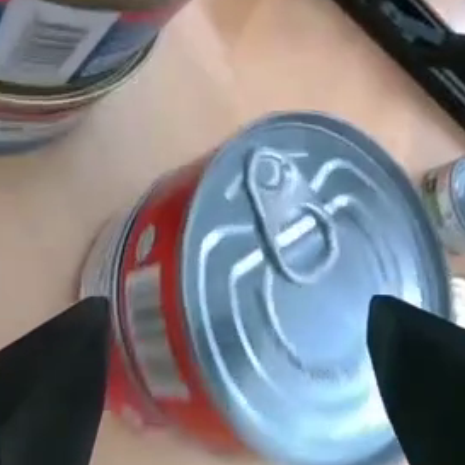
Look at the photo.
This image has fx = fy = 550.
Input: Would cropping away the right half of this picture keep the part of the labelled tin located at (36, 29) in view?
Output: yes
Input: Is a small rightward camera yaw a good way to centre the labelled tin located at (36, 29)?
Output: no
